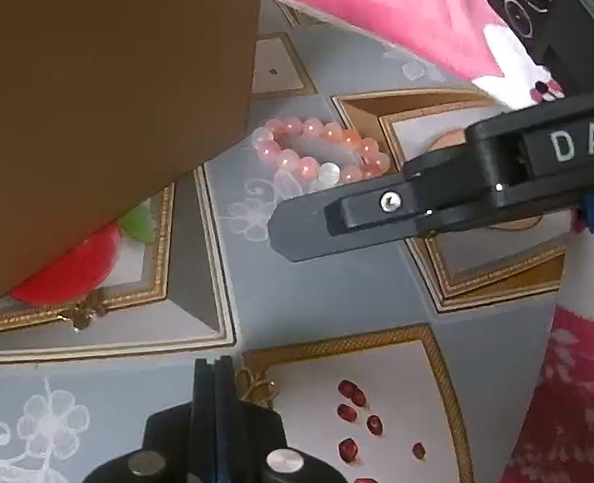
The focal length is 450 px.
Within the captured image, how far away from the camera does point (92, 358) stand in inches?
4.78

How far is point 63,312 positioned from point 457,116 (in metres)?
0.216

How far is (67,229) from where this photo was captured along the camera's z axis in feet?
0.454

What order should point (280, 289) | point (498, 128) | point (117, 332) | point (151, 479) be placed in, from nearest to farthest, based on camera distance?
point (151, 479) → point (498, 128) → point (117, 332) → point (280, 289)

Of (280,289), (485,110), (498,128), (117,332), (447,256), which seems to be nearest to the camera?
(498,128)

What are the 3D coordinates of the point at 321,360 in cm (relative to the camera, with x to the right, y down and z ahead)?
(0.8, 3.6, 13.6)

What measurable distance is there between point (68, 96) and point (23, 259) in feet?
0.187

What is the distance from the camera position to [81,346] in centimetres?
12.3

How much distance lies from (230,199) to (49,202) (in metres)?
0.071

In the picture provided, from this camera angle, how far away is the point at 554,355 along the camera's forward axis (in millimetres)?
309

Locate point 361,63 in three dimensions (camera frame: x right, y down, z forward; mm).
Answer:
(42, -107, 258)

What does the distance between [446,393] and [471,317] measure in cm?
3.4

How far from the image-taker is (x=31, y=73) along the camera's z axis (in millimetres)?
93

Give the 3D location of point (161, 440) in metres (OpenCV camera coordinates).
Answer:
(-0.025, 0.039, 0.079)

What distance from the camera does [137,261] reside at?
5.84 inches

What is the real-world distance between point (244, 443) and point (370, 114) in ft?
0.613

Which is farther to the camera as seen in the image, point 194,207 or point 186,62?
point 194,207

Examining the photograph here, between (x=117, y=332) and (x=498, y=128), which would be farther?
(x=117, y=332)

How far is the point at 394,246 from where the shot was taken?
0.570 ft

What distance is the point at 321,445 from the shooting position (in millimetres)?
118

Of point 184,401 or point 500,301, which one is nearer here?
point 184,401

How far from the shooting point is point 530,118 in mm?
97
